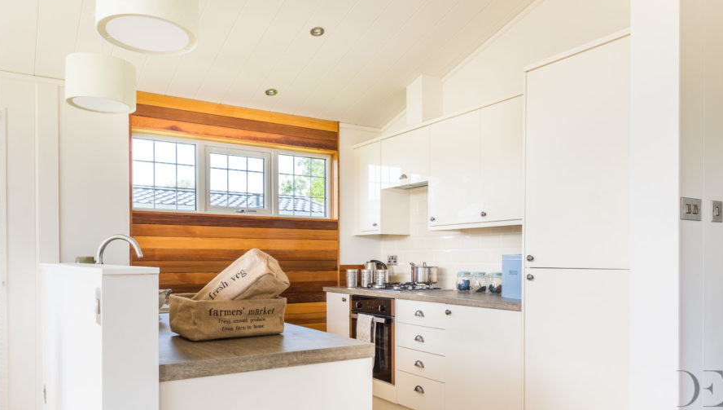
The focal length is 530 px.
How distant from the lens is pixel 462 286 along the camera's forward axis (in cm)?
389

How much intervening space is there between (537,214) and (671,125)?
3.24 ft

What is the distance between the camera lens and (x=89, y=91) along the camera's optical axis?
219 centimetres

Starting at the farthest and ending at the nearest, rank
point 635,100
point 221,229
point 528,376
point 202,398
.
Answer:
point 221,229 → point 528,376 → point 635,100 → point 202,398

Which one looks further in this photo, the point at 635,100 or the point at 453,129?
the point at 453,129

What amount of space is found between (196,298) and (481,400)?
2.01 m

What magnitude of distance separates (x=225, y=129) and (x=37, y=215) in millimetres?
1476

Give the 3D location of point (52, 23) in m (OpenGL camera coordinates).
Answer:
(-1.82, 1.07, -3.11)

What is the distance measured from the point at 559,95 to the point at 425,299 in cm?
156

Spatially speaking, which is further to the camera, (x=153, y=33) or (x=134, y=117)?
(x=134, y=117)

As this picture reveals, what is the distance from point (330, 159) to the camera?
489 cm

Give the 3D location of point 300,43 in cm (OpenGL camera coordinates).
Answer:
(-42, 111, -364)

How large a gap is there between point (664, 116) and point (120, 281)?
1.89 metres

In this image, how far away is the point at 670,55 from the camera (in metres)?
1.95

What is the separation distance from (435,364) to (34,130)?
3.08 metres

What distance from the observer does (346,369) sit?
5.13 ft

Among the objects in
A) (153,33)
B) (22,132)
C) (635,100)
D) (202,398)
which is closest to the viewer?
(202,398)

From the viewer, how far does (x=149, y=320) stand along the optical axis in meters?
1.24

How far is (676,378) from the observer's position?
1.85 metres

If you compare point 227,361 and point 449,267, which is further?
point 449,267

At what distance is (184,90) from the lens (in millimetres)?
3976

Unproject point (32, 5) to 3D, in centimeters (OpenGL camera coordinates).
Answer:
(-184, 112, -296)

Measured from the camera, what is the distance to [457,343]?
3291mm
